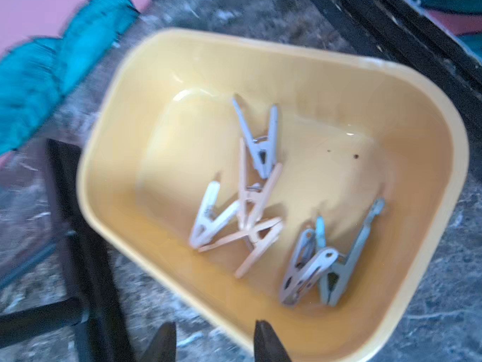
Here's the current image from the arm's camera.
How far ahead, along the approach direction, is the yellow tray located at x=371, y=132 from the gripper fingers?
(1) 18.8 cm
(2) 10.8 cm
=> 2
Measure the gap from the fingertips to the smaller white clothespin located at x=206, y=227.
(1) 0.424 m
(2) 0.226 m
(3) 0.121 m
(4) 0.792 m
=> 3
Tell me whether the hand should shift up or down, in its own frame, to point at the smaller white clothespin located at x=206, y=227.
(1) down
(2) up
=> 1
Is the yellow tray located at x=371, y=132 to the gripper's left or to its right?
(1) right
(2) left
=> 1
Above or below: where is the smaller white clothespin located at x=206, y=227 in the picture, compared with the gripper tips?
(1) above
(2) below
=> 1
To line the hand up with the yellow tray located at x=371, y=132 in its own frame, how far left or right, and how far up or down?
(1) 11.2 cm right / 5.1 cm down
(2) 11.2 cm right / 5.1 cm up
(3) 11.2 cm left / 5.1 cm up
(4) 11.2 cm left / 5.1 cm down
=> 2
